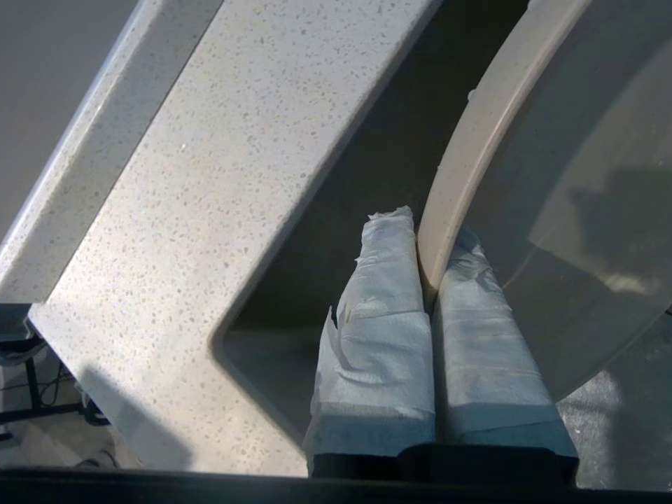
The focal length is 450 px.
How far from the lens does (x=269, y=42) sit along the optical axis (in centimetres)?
32.8

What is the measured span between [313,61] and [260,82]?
0.04 meters

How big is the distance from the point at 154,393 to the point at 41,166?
0.18 meters

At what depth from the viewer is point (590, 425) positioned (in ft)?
1.30

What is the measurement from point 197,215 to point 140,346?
0.11 meters

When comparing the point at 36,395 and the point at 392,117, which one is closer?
the point at 392,117

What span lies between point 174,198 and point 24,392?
59.95 inches

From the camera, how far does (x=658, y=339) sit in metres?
0.38

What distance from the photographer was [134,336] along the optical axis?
36.1 centimetres

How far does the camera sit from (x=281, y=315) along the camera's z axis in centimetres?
39.1

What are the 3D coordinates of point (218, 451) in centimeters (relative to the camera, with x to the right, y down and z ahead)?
(-8.1, 13.9, 32.0)

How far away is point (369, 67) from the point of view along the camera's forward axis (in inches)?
11.61

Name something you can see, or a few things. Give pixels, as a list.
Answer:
- dish (600,181)

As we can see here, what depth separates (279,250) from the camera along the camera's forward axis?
0.34 metres

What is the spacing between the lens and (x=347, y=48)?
0.30 metres

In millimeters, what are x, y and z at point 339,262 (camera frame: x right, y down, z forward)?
(4, 10, 403)
